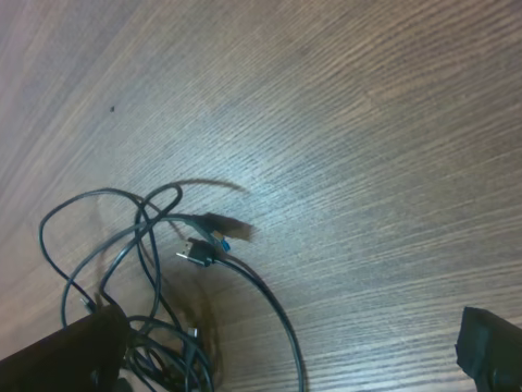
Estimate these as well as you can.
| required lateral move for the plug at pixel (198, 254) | left |
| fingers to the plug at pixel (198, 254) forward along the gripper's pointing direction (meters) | 0.147 |
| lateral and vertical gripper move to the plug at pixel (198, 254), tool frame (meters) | left: 0.075 / down: 0.077 |
